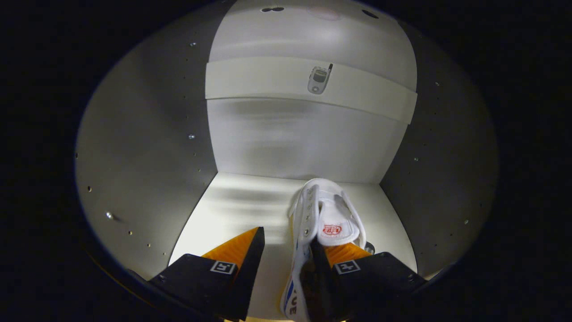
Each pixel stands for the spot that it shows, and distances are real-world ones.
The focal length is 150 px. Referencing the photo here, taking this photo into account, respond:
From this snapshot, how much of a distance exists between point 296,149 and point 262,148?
0.053 meters

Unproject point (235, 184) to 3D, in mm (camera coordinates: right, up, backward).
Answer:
(-95, -34, -242)

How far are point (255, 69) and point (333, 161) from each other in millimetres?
203

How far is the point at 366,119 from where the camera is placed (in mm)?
188

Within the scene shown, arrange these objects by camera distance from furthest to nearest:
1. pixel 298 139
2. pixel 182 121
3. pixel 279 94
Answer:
pixel 298 139 > pixel 279 94 > pixel 182 121

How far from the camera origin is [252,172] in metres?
0.259

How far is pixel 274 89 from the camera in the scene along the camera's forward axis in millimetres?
165

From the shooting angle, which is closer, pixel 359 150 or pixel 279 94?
pixel 279 94

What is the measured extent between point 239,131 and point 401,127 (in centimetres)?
27.0

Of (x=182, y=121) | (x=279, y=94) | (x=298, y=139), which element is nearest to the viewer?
(x=182, y=121)

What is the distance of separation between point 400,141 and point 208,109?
32.9 centimetres

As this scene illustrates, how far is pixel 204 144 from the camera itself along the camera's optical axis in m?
0.201

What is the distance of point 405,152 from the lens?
200 millimetres

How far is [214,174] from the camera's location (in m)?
0.249

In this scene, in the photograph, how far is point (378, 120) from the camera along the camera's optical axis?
187 millimetres

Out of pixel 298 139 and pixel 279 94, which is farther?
pixel 298 139

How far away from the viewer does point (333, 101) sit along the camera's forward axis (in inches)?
6.87

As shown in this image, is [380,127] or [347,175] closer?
[380,127]

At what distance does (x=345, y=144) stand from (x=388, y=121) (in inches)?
3.48

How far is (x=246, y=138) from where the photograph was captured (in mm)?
215

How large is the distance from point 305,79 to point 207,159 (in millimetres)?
204

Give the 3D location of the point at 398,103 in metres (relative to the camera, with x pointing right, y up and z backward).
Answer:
(0.172, 0.115, -0.163)

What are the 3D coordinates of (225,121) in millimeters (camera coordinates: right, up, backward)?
(-96, 77, -196)
